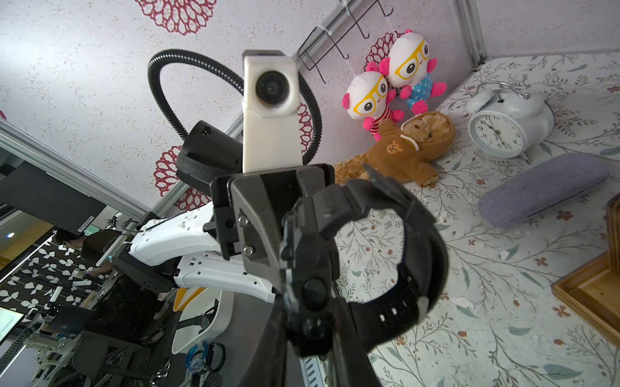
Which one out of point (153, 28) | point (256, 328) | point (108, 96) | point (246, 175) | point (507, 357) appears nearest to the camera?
point (246, 175)

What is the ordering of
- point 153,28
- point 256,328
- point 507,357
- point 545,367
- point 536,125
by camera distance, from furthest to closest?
point 256,328 → point 153,28 → point 536,125 → point 507,357 → point 545,367

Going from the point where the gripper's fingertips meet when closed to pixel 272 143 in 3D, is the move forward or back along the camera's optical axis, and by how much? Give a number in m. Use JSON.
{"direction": "forward", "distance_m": 0.061}

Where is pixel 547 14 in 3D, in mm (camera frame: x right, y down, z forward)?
(535, -364, 480)

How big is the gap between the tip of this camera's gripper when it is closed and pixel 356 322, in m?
0.021

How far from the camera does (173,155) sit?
59.4cm

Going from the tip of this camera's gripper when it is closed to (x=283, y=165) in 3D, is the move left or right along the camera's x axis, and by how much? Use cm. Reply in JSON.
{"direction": "left", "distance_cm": 1.9}

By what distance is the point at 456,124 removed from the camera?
0.564m

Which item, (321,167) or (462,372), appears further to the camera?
(462,372)

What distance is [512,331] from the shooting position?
29.1 centimetres

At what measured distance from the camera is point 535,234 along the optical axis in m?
0.333

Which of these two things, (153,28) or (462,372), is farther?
(153,28)

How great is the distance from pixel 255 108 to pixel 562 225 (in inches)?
18.03

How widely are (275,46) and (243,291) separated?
53.8 cm

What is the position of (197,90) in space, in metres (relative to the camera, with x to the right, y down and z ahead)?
(-0.276, -0.233, 0.542)

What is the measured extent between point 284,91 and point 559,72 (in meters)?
0.663

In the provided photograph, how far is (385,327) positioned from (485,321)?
13.27 inches

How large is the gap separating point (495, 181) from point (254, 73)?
19.27 inches

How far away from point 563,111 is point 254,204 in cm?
60.8

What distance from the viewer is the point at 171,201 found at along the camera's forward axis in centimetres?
62.7

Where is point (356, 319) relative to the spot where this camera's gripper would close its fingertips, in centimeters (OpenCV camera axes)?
(2.1, 0.3, 0.1)

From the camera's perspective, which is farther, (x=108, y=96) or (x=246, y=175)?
(x=108, y=96)

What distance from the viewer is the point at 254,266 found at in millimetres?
150

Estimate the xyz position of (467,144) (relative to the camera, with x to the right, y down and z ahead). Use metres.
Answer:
(0.374, -0.098, 0.506)

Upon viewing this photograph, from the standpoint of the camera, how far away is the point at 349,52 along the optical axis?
57.8 centimetres

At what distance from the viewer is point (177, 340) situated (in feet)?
2.352

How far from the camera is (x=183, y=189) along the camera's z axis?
612 mm
